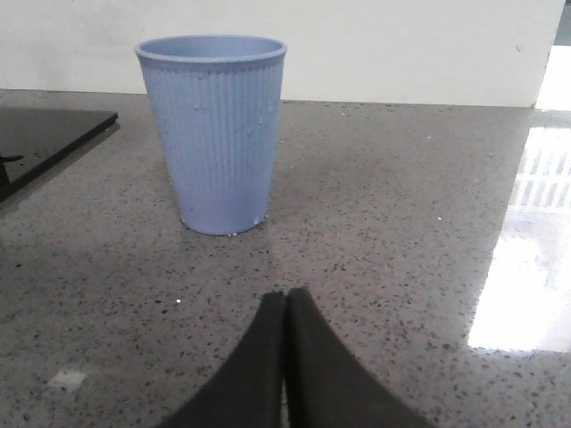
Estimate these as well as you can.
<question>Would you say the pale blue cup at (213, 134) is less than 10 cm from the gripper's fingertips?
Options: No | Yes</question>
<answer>No</answer>
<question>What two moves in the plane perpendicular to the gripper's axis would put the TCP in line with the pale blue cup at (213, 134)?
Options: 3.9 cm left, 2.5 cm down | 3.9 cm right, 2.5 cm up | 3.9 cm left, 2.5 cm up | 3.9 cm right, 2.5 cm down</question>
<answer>3.9 cm left, 2.5 cm up</answer>
